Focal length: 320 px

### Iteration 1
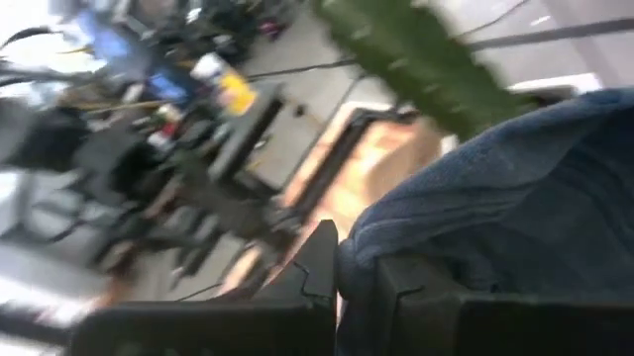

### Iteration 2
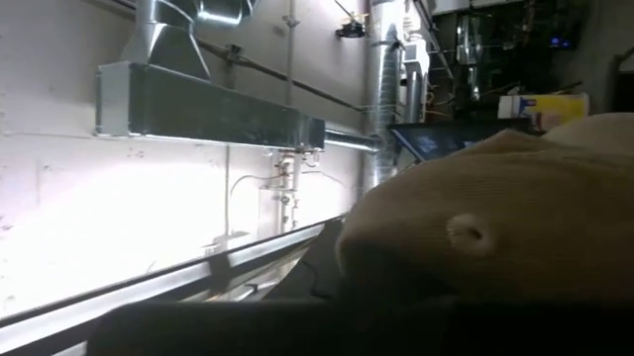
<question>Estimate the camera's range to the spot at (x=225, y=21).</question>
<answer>209.1 centimetres</answer>
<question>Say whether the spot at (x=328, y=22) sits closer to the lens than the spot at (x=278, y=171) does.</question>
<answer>No</answer>
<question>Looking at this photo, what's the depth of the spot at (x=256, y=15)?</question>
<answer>291.9 centimetres</answer>
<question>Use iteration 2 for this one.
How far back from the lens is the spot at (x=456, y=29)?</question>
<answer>608.9 centimetres</answer>
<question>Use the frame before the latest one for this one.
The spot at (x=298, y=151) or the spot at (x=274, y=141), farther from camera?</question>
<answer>The spot at (x=274, y=141)</answer>
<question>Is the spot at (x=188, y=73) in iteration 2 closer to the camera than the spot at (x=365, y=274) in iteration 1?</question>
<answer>No</answer>
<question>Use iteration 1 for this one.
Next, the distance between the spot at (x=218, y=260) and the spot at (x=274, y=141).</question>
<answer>290.8 centimetres</answer>
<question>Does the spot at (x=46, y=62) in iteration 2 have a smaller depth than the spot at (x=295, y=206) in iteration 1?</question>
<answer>No</answer>
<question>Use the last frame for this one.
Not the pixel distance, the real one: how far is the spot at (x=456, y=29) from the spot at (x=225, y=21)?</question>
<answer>551.5 centimetres</answer>
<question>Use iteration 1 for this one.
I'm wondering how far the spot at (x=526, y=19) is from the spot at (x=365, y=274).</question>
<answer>227.9 centimetres</answer>
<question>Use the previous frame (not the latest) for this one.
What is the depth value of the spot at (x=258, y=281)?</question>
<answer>75.7 centimetres</answer>
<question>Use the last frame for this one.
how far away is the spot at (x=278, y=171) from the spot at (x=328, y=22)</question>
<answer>205.8 centimetres</answer>
